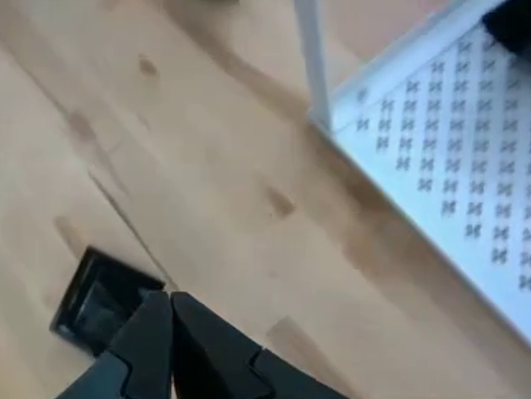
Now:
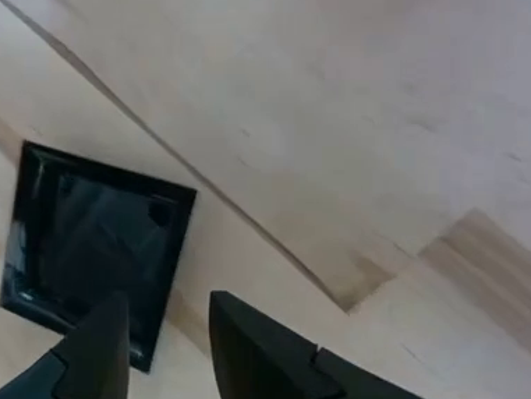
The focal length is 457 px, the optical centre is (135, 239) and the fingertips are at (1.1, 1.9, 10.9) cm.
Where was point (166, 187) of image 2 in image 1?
[150, 279]
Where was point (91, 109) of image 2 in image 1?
[123, 236]
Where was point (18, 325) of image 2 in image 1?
[56, 345]
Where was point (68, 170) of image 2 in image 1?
[104, 265]
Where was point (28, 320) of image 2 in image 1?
[63, 340]
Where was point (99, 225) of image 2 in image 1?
[113, 294]
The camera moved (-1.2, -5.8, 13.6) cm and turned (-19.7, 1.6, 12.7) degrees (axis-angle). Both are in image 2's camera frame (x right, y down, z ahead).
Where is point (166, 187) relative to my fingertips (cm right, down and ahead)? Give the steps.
Same point in image 1: (150, 279)
Lens distortion: small
With the camera's turn undone = (150, 279) rotated by (19.7, -1.6, -12.7) degrees = (128, 117)
Parallax in y = 117 − 187 = -70 px
Pixels from centre = 117 − 239 = -122 px
Depth = (focal length × move down − pixels from centre × move ahead) / parallax = (457 × (-5.8) − (-122) × 13.6) / (-70) = (-2650.6 − (-1659.2)) / (-70) = -991.4 / (-70) = 14.2 cm
Right of the camera = (x − centre x) × depth / focal length = (166 − 135) × 14.2 / 457 = 1.0 cm
Down from the camera = (y − centre y) × depth / focal length = (187 − 239) × 14.2 / 457 = -1.6 cm
From the fingertips = (right, down, depth) − fingertips = (1.0, -1.6, 14.2) − (1.1, 1.9, 10.9) = (-0.1, -3.5, 3.3) cm
Is that point where the fingertips would close? no
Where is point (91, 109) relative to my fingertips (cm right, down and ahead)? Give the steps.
Same point in image 1: (123, 236)
Lens distortion: small
With the camera's turn undone = (123, 236) rotated by (19.7, -1.6, -12.7) degrees = (90, 78)
Parallax in y = 78 − 109 = -31 px
Pixels from centre = 78 − 239 = -161 px
Depth = (focal length × move down − pixels from centre × move ahead) / parallax = (457 × (-5.8) − (-161) × 13.6) / (-31) = (-2650.6 − (-2189.6)) / (-31) = -461 / (-31) = 14.9 cm
Right of the camera = (x − centre x) × depth / focal length = (91 − 135) × 14.9 / 457 = -1.4 cm
Down from the camera = (y − centre y) × depth / focal length = (109 − 239) × 14.9 / 457 = -4.2 cm
From the fingertips = (right, down, depth) − fingertips = (-1.4, -4.2, 14.9) − (1.1, 1.9, 10.9) = (-2.5, -6.1, 4.0) cm
Is that point where the fingertips would close? no
